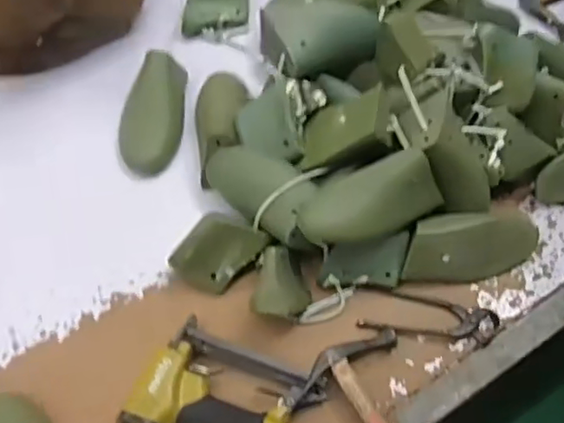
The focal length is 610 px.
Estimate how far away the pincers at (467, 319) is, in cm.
74.0
